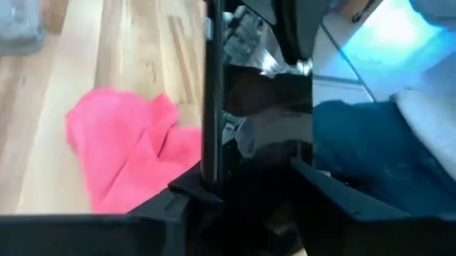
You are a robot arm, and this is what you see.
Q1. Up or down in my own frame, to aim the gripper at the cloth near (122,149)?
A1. Go down.

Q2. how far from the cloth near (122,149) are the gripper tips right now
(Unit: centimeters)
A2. Looks like 20.2 cm.

